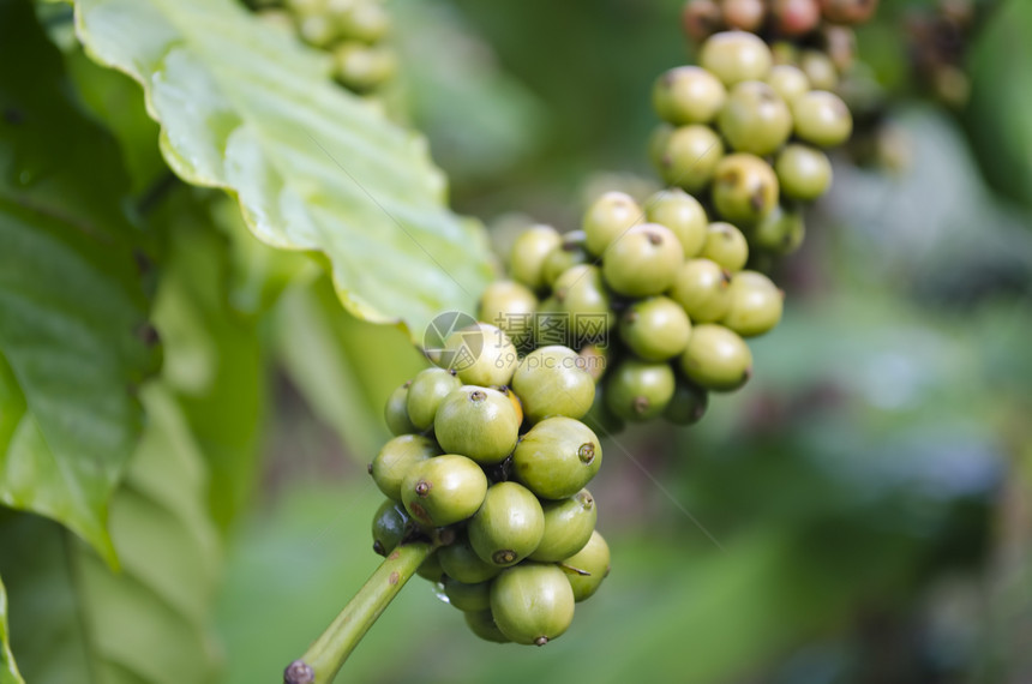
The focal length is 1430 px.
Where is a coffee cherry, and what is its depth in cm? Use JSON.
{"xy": [557, 457], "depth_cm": 20.3}
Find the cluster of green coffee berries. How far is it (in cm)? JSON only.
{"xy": [496, 483], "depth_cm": 21.0}
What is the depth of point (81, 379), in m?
0.26
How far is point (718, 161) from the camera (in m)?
0.27
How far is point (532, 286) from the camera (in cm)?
26.0
